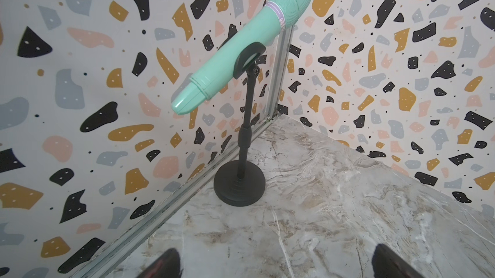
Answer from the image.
lateral delta fingertips to the microphone stand seen at [240, 181]
Use cm.
=> left: 7.7
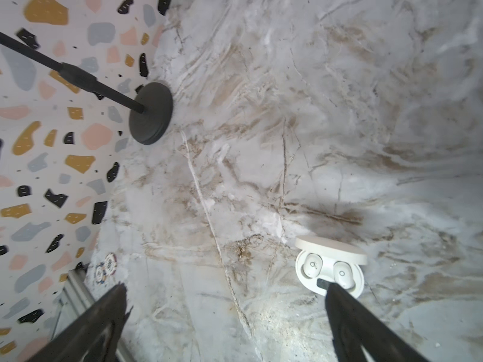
lateral delta fingertips to the white case seen at [333, 248]
Use cm.
=> right: 8.7
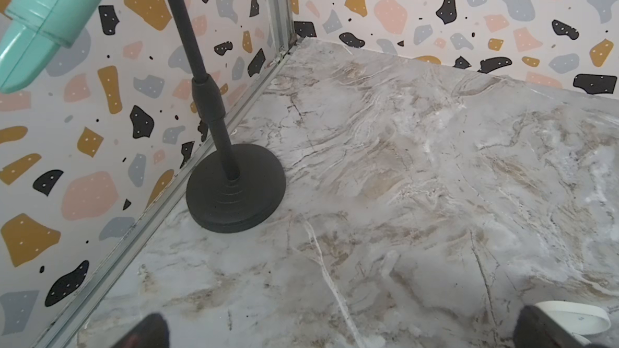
lateral delta fingertips to the black stand seen at [235, 188]
Use cm.
=> left: 11.9
